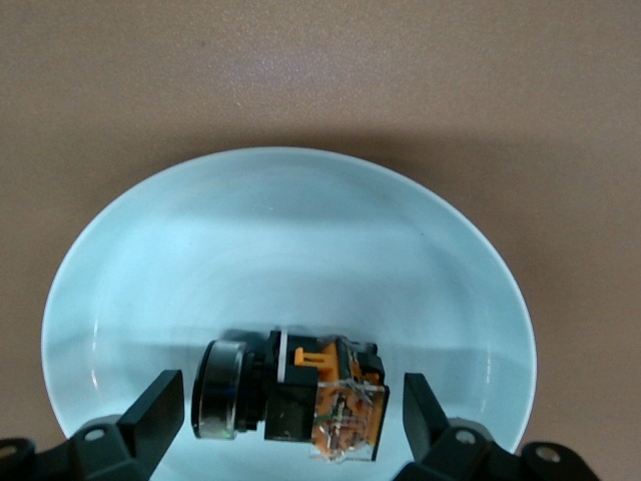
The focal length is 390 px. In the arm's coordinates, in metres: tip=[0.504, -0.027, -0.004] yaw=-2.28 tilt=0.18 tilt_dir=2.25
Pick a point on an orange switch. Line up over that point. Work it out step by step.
Orange switch: at (299, 396)
Going straight down, the gripper lands at: (297, 383)
Offset right in the picture ≈ 0.003 m
Offset up in the picture ≈ 0.016 m (as if seen from straight overhead; perspective puts the point's pixel below the landing spot)
Picture right, in the arm's axes = (cos(yaw), sin(yaw)) = (cos(-2.28), sin(-2.28)) = (-0.651, -0.759)
Picture up, in the arm's axes = (-sin(yaw), cos(yaw)) = (0.759, -0.651)
Move = offset right · picture right + offset up · picture up = 0.003 · (-0.651, -0.759) + 0.016 · (0.759, -0.651) = (0.010, -0.013) m
Goal = tip + move = (0.504, -0.027) + (0.010, -0.013) = (0.514, -0.040) m
Distance to move = √(0.010² + (-0.013)²) = 0.016 m
Lined up before moving (within 0.02 m)? 0.016 < 0.02, so yes
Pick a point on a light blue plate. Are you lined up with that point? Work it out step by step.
Light blue plate: at (291, 229)
Going straight down, the gripper lands at: (297, 383)
Offset right in the picture ≈ 0.000 m
Offset up in the picture ≈ 0.067 m
Picture right, in the arm's axes = (cos(yaw), sin(yaw)) = (cos(-2.28), sin(-2.28)) = (-0.651, -0.759)
Picture up, in the arm's axes = (-sin(yaw), cos(yaw)) = (0.759, -0.651)
Move = offset right · picture right + offset up · picture up = 0.000 · (-0.651, -0.759) + 0.067 · (0.759, -0.651) = (0.051, -0.044) m
Goal = tip + move = (0.504, -0.027) + (0.051, -0.044) = (0.555, -0.071) m
Distance to move = √(0.051² + (-0.044)²) = 0.067 m
Lined up (within 0.02 m)? 0.067 ≥ 0.02, so no
